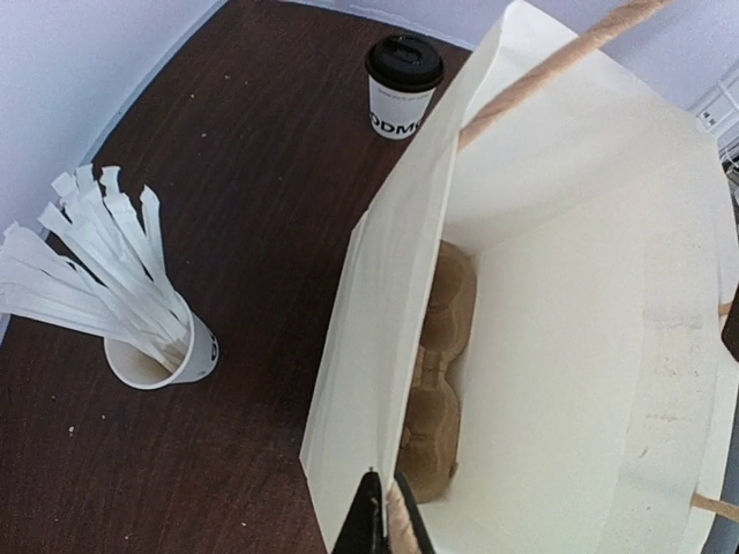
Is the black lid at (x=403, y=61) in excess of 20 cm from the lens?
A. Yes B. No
A.

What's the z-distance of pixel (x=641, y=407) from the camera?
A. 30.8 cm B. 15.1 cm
B.

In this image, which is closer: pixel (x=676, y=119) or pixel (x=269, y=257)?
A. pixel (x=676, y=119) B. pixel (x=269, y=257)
A.

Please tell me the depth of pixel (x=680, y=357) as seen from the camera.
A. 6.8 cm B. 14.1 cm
B.

